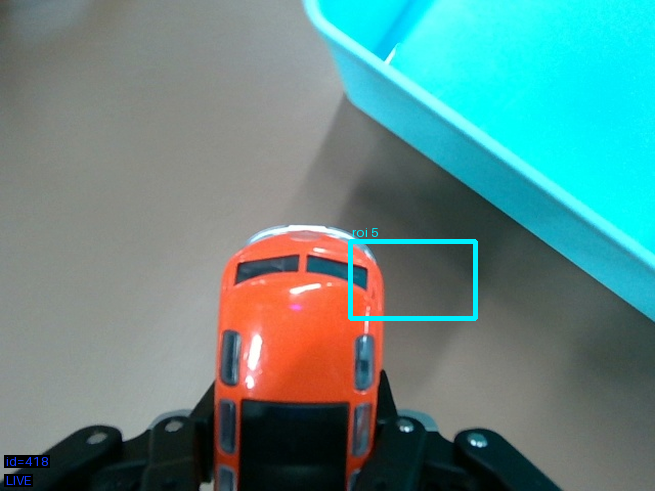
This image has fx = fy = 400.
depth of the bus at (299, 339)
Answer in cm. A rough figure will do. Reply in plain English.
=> Roughly 10 cm from the viewpoint.
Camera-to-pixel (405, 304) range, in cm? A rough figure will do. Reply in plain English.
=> Its depth is about 23 cm.
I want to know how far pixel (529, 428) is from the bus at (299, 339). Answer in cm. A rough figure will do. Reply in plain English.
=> That's roughly 20 cm.
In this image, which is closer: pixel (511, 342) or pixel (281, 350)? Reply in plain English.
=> Pixel (281, 350) is in front.
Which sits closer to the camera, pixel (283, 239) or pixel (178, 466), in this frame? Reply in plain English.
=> That's pixel (178, 466).
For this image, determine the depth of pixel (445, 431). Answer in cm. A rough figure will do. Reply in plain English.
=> About 23 cm.
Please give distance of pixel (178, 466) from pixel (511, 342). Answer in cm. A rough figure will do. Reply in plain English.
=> Estimated: 20 cm.
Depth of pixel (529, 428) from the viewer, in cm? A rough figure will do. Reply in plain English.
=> It's roughly 23 cm from the lens.
